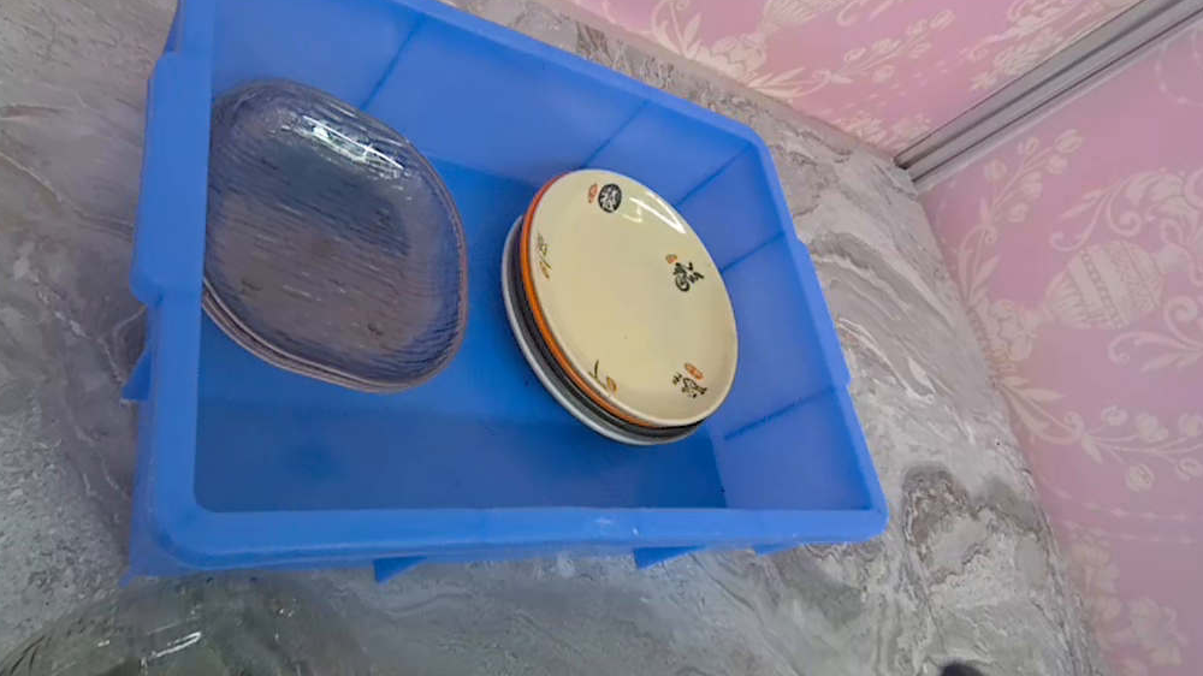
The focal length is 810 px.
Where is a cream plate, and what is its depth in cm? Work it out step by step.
Pixel: (634, 288)
Opposite edges: (544, 189), (712, 412)
Size in pixels = √((712 − 544)² + (412 − 189)²) = 279 px
True size ≈ 15.3 cm
Distance from the camera = focal length × true size ÷ size in pixels = 810 × 15.3 ÷ 279 = 44.4 cm
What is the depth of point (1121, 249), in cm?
79.0
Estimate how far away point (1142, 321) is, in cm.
76.5
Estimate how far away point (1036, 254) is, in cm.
85.2
